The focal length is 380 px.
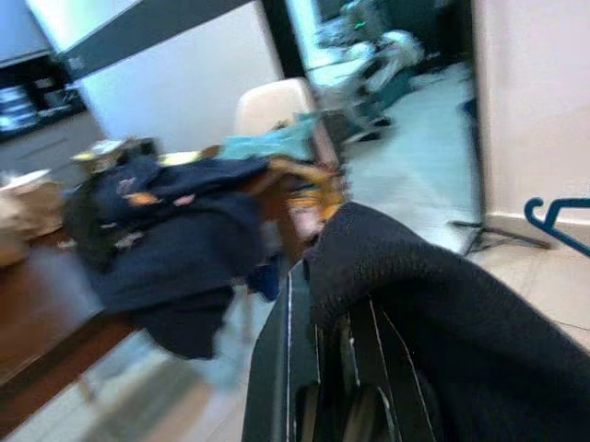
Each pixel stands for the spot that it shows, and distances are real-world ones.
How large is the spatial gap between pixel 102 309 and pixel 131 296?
0.038m

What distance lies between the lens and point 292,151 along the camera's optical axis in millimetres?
990

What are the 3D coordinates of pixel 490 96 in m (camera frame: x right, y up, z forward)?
(0.576, 0.375, 1.124)

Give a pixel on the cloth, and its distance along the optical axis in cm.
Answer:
(414,304), 7.7 cm

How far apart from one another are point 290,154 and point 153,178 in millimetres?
441

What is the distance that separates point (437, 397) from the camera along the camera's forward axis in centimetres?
6.8

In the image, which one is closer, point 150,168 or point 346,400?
point 346,400

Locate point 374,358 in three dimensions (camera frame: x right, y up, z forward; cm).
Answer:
(1.3, -2.4, 6.7)

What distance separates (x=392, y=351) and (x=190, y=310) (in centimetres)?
52.9

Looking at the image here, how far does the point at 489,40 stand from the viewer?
3.420ft

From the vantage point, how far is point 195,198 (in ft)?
2.026

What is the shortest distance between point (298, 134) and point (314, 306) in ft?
3.255

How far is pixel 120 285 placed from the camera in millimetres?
509

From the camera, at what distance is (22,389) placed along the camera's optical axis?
17.40 inches

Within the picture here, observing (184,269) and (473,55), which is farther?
(473,55)

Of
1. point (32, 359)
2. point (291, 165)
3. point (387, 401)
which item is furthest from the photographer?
point (291, 165)

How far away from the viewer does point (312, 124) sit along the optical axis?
1055mm

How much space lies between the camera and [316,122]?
3.475ft
